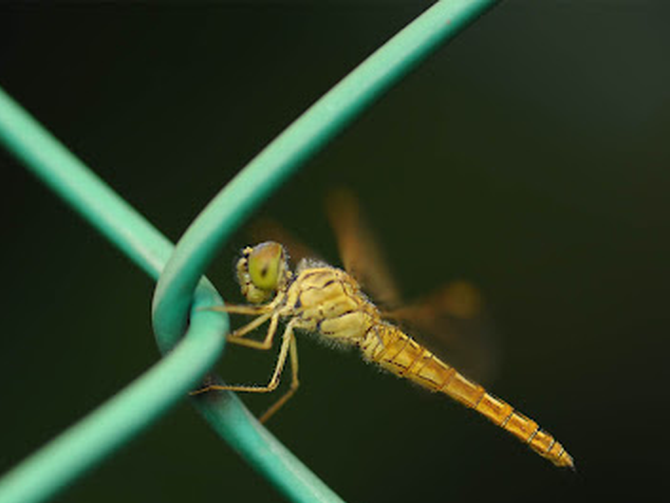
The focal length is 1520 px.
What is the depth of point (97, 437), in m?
0.070
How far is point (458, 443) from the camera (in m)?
0.145
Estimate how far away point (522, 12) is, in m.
0.153
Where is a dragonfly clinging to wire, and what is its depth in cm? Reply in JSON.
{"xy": [359, 321], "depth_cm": 12.1}
